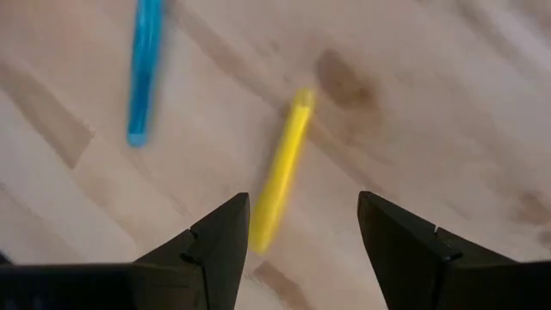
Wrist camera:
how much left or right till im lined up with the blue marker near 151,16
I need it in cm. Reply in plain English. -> 7.5 centimetres to the left, approximately.
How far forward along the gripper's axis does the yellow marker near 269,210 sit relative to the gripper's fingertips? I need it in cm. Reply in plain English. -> It's 3.0 centimetres.
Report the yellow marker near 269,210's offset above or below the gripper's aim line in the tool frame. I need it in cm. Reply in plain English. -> It's 2.2 centimetres down in the gripper's frame.
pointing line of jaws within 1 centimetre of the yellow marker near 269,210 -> No.
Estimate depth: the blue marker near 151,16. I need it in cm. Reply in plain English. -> Roughly 13.8 centimetres from the viewpoint.
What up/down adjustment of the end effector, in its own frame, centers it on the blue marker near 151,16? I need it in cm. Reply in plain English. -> It's 7.2 centimetres up.
